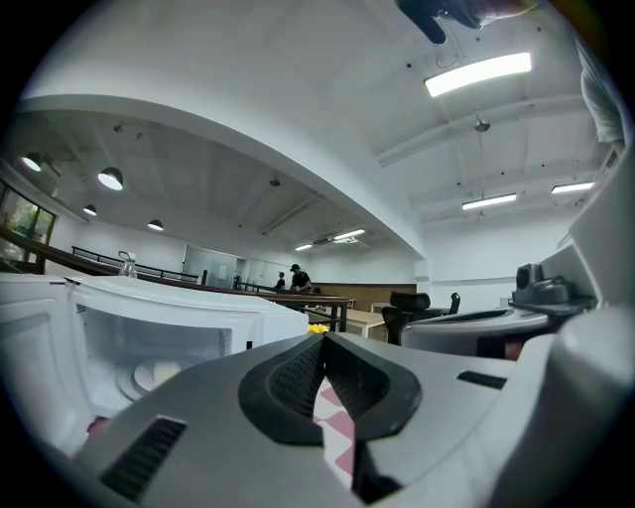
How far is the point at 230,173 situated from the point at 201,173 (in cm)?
72.6

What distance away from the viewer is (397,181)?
2601 millimetres

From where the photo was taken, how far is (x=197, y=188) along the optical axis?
2.975 metres

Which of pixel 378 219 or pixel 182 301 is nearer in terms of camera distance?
pixel 182 301

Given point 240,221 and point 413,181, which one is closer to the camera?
point 413,181

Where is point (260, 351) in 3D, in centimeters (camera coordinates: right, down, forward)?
(-3.4, 5.5, 7.6)

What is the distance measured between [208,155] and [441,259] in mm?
5692

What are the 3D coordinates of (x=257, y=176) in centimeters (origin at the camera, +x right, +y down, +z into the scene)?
(-125.6, -166.4, 272.4)

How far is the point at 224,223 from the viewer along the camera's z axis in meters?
4.515

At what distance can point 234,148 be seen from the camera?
1046mm

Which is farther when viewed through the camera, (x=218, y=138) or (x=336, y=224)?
(x=336, y=224)

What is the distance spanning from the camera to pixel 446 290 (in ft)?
10.160

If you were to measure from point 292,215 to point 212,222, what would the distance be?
8.967 ft

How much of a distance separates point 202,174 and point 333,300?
144.89 inches

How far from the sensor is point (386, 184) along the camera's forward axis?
7.759ft

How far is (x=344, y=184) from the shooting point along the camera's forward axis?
5.381 feet

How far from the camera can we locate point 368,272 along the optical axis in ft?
15.868
